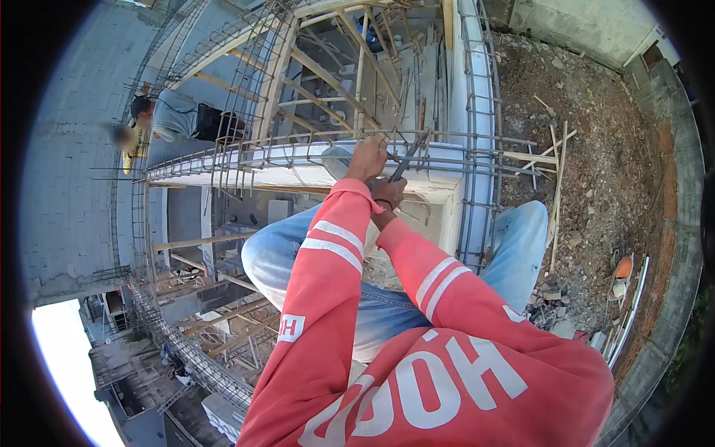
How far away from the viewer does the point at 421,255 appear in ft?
1.332

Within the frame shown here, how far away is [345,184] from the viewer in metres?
0.411

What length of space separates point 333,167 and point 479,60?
2.111 feet

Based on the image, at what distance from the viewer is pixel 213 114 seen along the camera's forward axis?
1543mm

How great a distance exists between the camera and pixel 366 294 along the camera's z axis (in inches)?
17.17

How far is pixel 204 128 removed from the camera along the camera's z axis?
1.554 m

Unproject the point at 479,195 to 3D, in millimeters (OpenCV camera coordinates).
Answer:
(321, -90, 616)

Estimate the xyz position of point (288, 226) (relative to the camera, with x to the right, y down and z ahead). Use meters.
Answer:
(-0.166, 0.001, 0.445)

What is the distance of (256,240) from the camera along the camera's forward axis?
381 millimetres

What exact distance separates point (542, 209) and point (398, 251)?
0.451 meters

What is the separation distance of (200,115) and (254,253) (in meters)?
2.011

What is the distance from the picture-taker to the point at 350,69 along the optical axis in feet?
14.733

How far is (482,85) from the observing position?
1.935ft

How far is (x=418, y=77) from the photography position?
12.703 feet

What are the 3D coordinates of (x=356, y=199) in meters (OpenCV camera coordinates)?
(-0.023, -0.045, 0.393)

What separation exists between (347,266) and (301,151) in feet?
1.967
